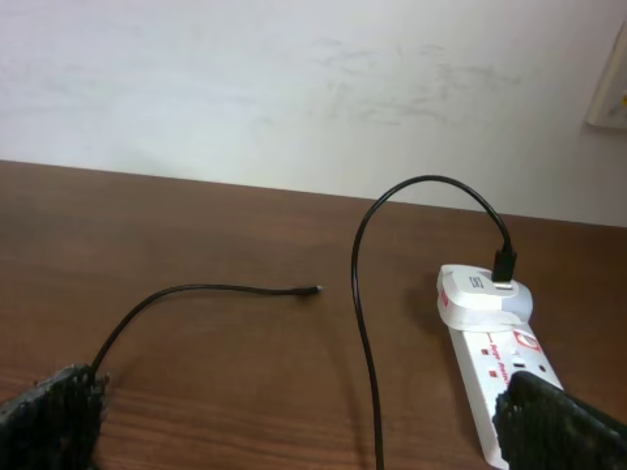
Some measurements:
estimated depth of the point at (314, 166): 0.606 m
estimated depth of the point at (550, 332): 0.392 m
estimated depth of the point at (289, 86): 0.555 m
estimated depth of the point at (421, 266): 0.473 m
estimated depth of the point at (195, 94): 0.569 m
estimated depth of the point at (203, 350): 0.332 m
